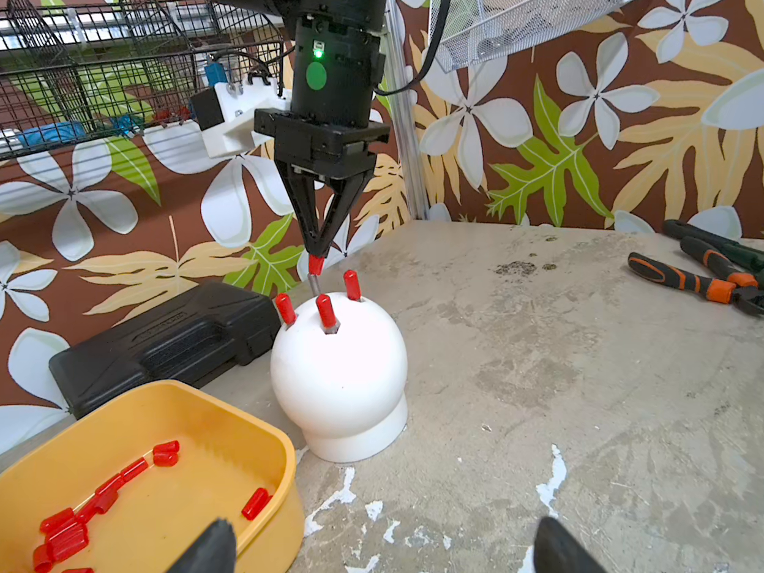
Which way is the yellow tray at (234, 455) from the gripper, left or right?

left

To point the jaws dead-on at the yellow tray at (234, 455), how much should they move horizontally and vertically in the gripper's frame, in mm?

130 left and 174 down

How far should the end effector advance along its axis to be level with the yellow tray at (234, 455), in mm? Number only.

198

